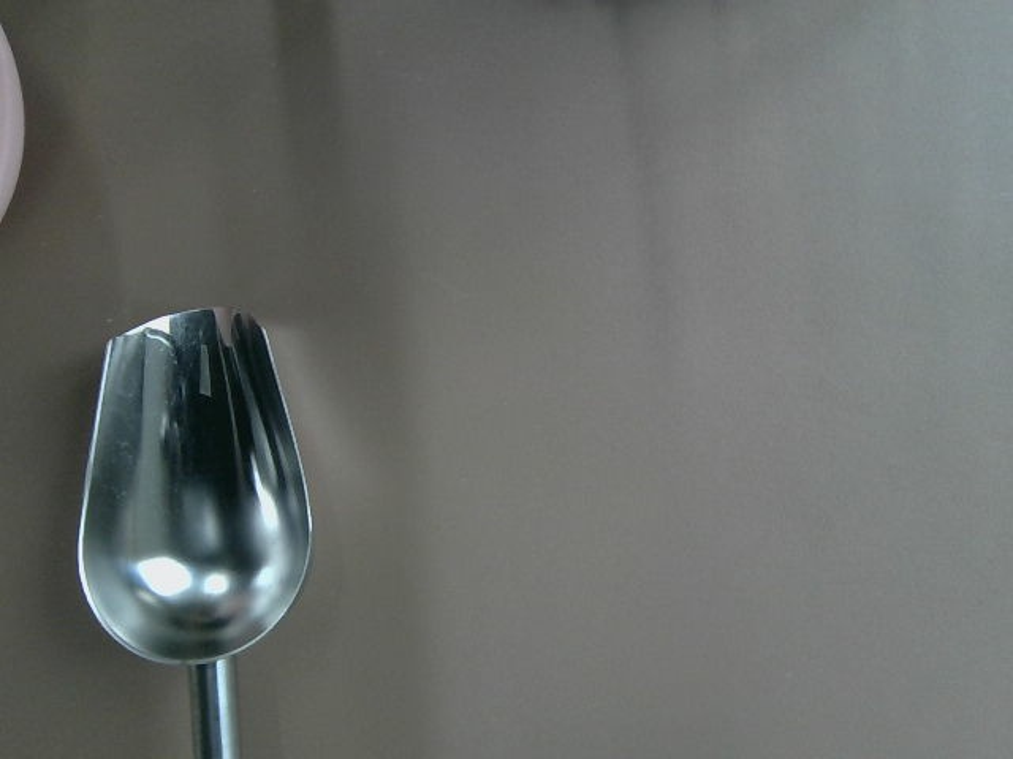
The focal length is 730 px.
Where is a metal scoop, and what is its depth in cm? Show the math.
Pixel: (195, 514)
Edges: (81, 519), (309, 544)
Size in pixels = sqrt((309 - 81)^2 + (544 - 519)^2) = 229 px
True size: about 9.3 cm
Depth = focal length * true size / size in pixels = 730 * 9.3 / 229 = 29.6 cm
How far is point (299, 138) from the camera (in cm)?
32.5
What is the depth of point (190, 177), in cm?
32.7
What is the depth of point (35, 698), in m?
0.345
